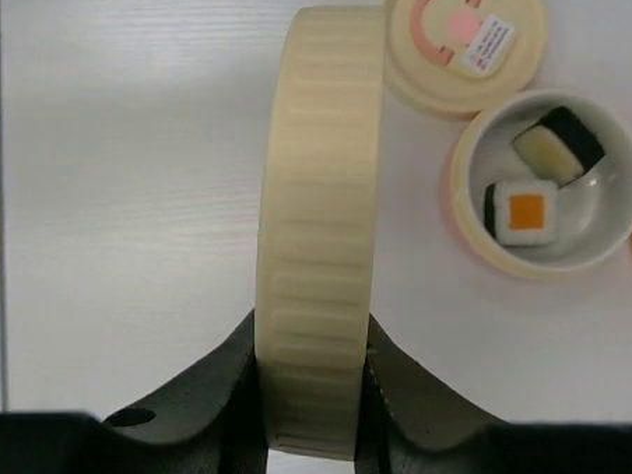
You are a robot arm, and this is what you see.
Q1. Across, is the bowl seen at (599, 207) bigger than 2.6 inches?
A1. Yep.

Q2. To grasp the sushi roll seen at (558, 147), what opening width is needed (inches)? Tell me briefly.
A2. Roughly 1.6 inches.

